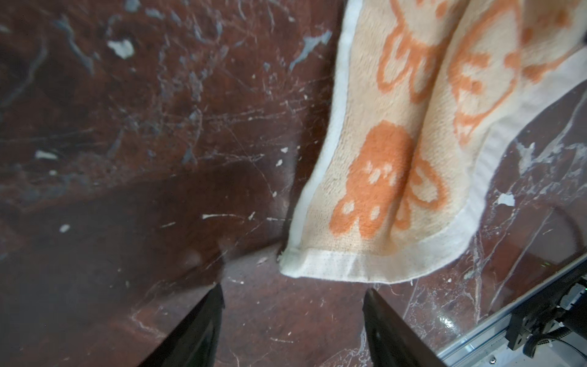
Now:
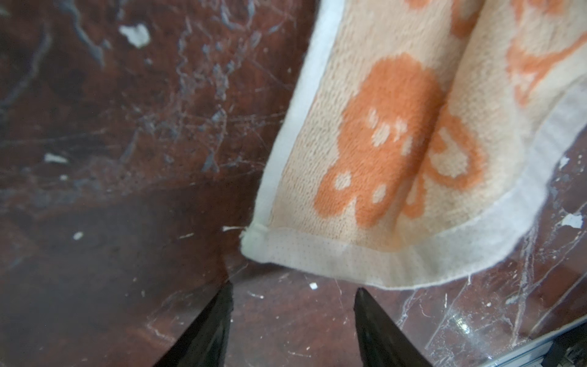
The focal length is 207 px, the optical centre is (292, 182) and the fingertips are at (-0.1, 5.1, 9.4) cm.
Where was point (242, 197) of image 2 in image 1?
[218, 186]
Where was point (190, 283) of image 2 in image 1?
[173, 271]
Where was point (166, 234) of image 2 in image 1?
[149, 223]
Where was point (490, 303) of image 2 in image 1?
[451, 279]
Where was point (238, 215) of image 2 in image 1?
[215, 203]
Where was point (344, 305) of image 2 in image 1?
[319, 287]
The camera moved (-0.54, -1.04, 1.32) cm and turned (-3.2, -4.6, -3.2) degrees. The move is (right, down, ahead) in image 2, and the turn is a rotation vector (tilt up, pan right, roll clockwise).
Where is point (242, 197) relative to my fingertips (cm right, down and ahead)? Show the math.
Same point in image 1: (218, 186)
Lens distortion: small
Corrected for the turn = (218, 186) rotated by (3.2, 4.6, 3.2) degrees = (236, 171)
Shift in y = 171 - 197 = -26 px
Pixels from centre = 171 - 182 = -11 px
Depth = (focal length * move down - pixels from centre * move ahead) / shift = (207 * (-1.04) - (-11) * 1.32) / (-26) = (-215.28 - (-14.52)) / (-26) = -200.76 / (-26) = 7.7 cm
Right of the camera = (x - centre x) * depth / focal length = (242 - 292) * 7.7 / 207 = -1.9 cm
Down from the camera = (y - centre y) * depth / focal length = (197 - 182) * 7.7 / 207 = 0.6 cm
Offset = (right, down, depth) - fingertips = (-1.9, 0.6, 7.7) - (-0.1, 5.1, 9.4) = (-1.8, -4.5, -1.7) cm
Would the fingertips close on that exact spot? no
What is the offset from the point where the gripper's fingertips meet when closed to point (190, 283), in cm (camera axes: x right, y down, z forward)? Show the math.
Same point in image 1: (173, 271)
Lens distortion: small
Corrected for the turn = (173, 271) rotated by (3.2, 4.6, 3.2) degrees = (192, 248)
Shift in y = 248 - 283 = -35 px
Pixels from centre = 248 - 182 = 66 px
Depth = (focal length * move down - pixels from centre * move ahead) / shift = (207 * (-1.04) - 66 * 1.32) / (-35) = (-215.28 - 87.12) / (-35) = -302.4 / (-35) = 8.6 cm
Right of the camera: about -4.3 cm
Down from the camera: about 3.9 cm
Offset = (right, down, depth) - fingertips = (-4.3, 3.9, 8.6) - (-0.1, 5.1, 9.4) = (-4.2, -1.2, -0.8) cm
Would the fingertips close on that exact spot? maybe
